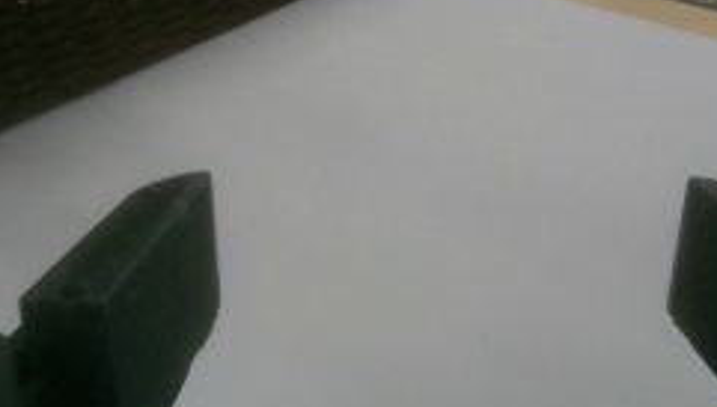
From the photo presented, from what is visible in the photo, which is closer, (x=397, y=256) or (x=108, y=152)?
(x=397, y=256)

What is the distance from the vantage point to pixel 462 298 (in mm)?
271

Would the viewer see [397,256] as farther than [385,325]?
Yes

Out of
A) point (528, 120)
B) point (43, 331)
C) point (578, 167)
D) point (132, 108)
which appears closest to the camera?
point (43, 331)

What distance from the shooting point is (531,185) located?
1.060 ft

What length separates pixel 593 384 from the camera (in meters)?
0.235

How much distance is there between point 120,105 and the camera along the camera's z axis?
1.345 feet

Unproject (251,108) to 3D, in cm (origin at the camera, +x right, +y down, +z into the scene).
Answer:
(-6.5, -5.9, 39.8)

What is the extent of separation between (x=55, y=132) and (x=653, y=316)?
1.118ft

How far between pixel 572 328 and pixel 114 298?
0.220 metres

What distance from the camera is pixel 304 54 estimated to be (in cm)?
44.8

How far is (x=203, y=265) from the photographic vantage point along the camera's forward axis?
0.095 metres

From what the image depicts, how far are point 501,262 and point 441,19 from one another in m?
0.252

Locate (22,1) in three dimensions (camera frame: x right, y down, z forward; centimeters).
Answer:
(-19.3, -11.7, 37.2)

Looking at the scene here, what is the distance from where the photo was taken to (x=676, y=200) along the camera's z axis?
30.6 cm

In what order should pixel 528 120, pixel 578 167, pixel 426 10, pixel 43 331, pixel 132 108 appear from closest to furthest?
pixel 43 331 → pixel 578 167 → pixel 528 120 → pixel 132 108 → pixel 426 10

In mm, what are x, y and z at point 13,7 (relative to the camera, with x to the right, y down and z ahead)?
(-197, -113, 370)

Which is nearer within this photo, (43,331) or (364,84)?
(43,331)

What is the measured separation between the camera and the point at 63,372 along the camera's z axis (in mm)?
69

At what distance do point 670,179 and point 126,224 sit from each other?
30.0 cm

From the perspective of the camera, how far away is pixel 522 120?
1.208 ft

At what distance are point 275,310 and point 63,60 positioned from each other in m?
0.238
